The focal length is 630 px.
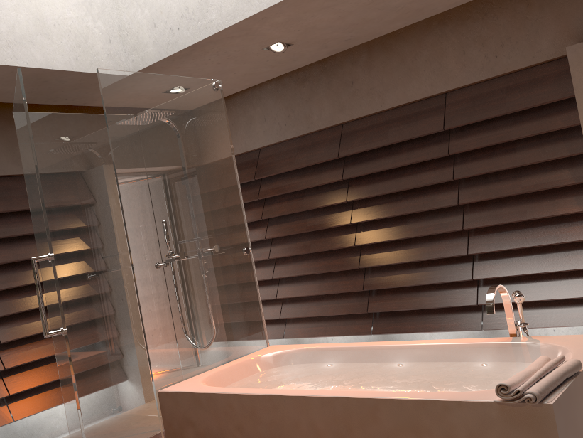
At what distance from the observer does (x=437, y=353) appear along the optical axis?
3119 millimetres

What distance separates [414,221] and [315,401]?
104 inches

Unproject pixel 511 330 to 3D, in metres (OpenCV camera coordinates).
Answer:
(1.05, 0.54, 3.01)

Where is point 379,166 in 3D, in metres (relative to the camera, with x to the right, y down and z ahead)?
(0.71, -0.43, 5.08)

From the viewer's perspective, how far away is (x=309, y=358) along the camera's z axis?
363cm

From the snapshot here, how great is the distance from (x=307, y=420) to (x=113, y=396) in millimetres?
1899

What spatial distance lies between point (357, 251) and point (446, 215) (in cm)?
89

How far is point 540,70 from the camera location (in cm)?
433

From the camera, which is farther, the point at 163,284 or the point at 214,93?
the point at 214,93

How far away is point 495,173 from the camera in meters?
4.56

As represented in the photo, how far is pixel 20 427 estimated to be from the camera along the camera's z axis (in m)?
4.78

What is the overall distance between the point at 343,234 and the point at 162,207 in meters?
2.28

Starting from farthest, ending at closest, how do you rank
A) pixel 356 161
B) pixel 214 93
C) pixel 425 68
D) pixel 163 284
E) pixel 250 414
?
pixel 356 161 → pixel 425 68 → pixel 214 93 → pixel 163 284 → pixel 250 414

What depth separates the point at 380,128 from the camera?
16.8 ft

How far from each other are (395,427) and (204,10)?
286 cm

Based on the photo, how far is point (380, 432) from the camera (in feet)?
7.91

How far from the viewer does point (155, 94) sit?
3564 mm

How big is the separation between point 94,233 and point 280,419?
203 centimetres

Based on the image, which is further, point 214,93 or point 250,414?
point 214,93

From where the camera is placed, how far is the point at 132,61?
14.9 ft

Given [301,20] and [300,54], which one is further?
[300,54]

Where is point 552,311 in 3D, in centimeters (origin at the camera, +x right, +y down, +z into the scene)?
(182, 64, 437)

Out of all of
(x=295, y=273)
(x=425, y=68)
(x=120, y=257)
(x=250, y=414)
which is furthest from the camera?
(x=295, y=273)
